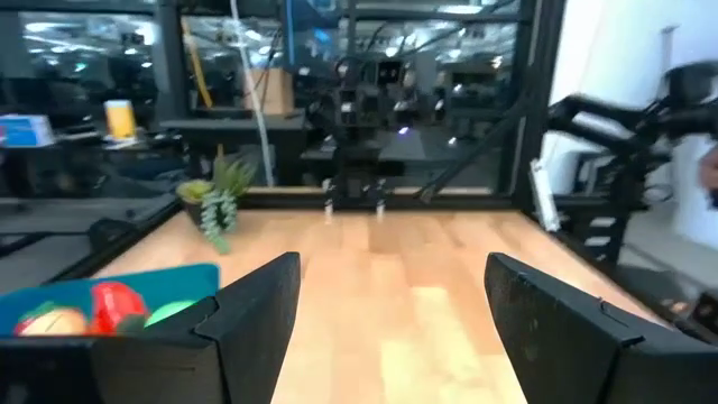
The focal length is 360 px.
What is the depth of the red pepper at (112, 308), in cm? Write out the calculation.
Actual size ~ 4.7 cm
Edge pixels: (93, 308), (146, 308)
Apparent size = 146 - 93 = 53 px
Depth = focal length * actual size / apparent size = 360 * 4.7 / 53 = 31.9 cm
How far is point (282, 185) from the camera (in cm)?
108.0
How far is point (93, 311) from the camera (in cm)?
33.4
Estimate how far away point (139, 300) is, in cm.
33.5
